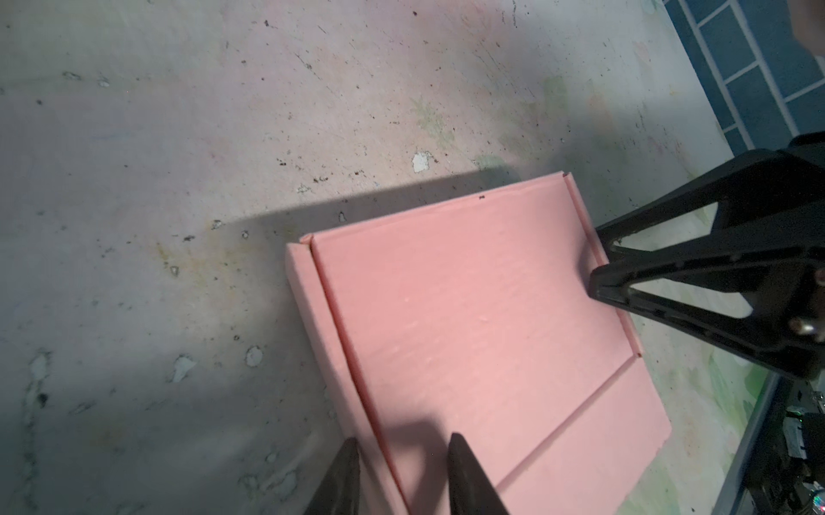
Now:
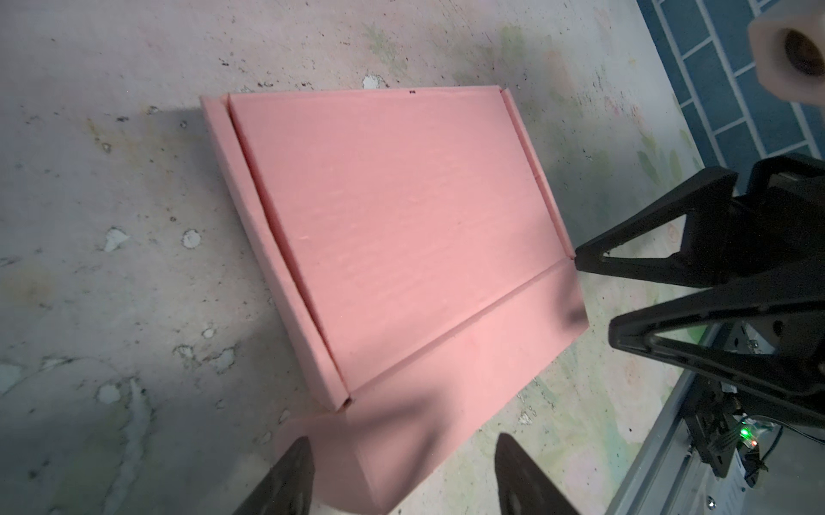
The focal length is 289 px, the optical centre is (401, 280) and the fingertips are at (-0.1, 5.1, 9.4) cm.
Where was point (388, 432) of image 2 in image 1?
out of view
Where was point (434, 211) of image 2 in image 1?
[503, 323]
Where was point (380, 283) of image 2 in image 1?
[455, 420]
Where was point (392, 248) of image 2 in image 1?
[465, 376]
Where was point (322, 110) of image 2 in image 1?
[397, 235]
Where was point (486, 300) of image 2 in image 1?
[558, 420]
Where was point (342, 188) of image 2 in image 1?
[418, 319]
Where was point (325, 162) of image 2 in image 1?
[397, 290]
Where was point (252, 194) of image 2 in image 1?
[335, 343]
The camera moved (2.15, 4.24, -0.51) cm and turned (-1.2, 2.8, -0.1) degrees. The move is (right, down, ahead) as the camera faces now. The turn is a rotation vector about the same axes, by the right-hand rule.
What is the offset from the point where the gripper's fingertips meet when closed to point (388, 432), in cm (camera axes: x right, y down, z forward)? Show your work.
In image 1: out of view, so can't triangulate
Depth by eye ≈ 9.9 cm
Right of the camera ≈ -0.4 cm
Down from the camera ≈ 4.8 cm
From the fingertips = (right, down, depth) - fingertips = (-0.4, 4.8, 9.9) - (-0.1, 5.1, 9.4) = (-0.3, -0.3, 0.5) cm
If I closed now, would that point be between the fingertips? maybe
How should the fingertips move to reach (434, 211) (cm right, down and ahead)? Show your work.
In image 1: (503, 323)
Lens distortion: small
Without the rotation = (503, 323) rotated by (1.2, -2.8, 0.1) degrees = (487, 316)
Parallax in y = 316 - 211 = 105 px
Pixels from centre = 316 - 280 = 36 px
Depth = (focal length × move down - pixels from centre × move ahead) / parallax = (289 × 4.24 - 36 × (-0.51)) / 105 = (1225.36 - (-18.36)) / 105 = 1243.72 / 105 = 11.8 cm
Right of the camera = (x - centre x) × depth / focal length = (434 - 401) × 11.8 / 289 = 1.3 cm
Down from the camera = (y - centre y) × depth / focal length = (211 - 280) × 11.8 / 289 = -2.8 cm
From the fingertips = (right, down, depth) - fingertips = (1.3, -2.8, 11.8) - (-0.1, 5.1, 9.4) = (1.4, -7.9, 2.4) cm
If I closed now, would that point be between the fingertips? no
